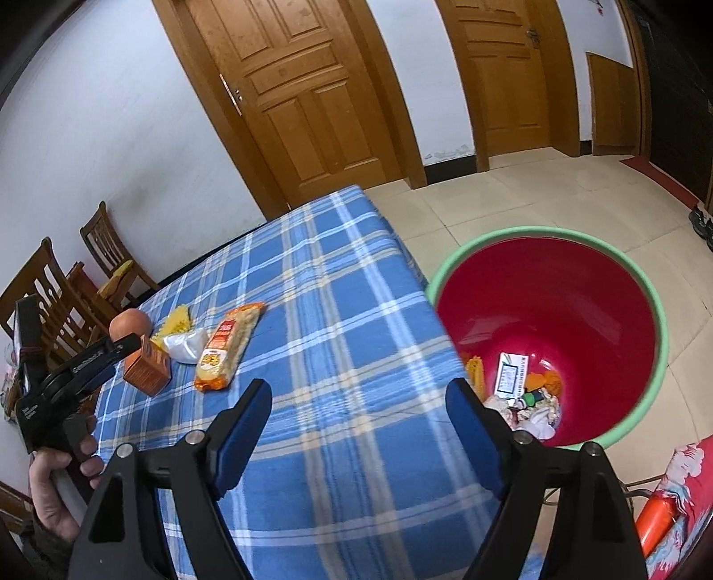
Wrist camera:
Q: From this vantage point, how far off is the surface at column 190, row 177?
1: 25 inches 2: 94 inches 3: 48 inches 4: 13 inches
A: 3
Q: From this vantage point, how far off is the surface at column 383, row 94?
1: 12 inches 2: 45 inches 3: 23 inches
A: 2
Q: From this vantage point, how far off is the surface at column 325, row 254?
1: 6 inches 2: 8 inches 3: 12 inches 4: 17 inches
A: 3
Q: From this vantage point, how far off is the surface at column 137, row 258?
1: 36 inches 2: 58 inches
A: 2
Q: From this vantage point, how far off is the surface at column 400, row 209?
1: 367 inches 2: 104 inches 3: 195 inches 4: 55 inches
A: 4
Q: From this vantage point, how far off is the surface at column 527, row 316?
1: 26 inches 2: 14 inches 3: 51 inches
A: 2
